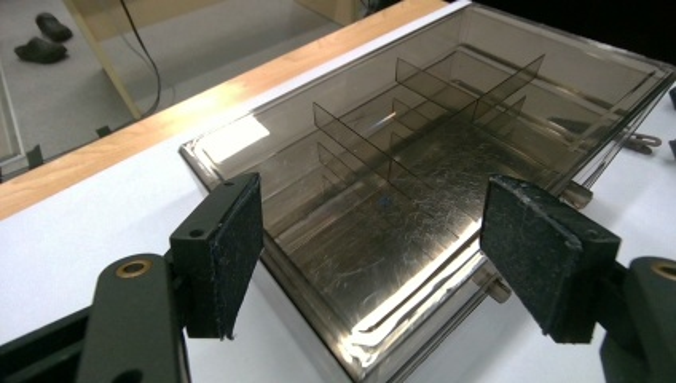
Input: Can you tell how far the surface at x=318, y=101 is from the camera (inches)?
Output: 8.2
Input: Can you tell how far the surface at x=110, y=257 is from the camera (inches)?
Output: 9.8
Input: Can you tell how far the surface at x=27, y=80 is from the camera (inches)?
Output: 68.2
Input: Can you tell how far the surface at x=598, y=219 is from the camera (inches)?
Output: 9.9
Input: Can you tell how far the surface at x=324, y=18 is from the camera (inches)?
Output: 76.4
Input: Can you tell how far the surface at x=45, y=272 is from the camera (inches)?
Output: 9.6
